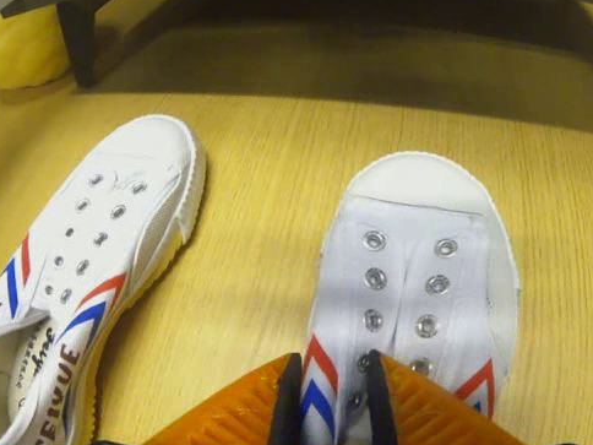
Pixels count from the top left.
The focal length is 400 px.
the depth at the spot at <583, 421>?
0.126 metres.

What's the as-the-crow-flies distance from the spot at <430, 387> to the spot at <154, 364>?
0.128 metres.

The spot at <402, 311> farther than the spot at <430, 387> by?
0.028 metres.

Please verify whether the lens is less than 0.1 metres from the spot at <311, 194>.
No.

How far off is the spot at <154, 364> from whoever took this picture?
0.172 metres.

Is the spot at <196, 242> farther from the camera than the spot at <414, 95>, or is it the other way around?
The spot at <414, 95>.

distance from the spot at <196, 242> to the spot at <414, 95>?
0.171 metres.

